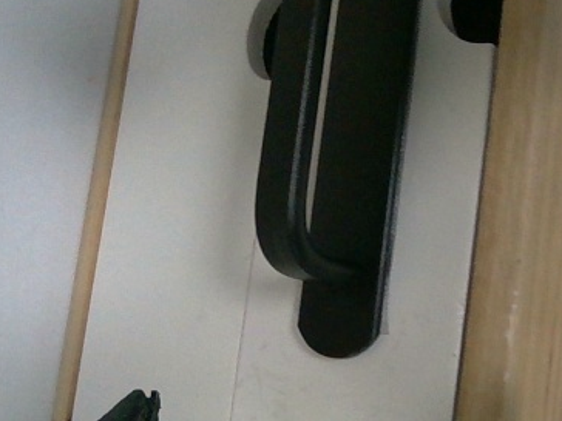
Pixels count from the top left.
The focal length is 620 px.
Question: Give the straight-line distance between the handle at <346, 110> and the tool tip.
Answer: The handle at <346, 110> sits 9.2 centimetres from the gripper's fingertips.

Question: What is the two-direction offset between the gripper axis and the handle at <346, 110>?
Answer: The alignment correction needed for the handle at <346, 110> in the tool frame is 0.4 centimetres left and 2.0 centimetres up.

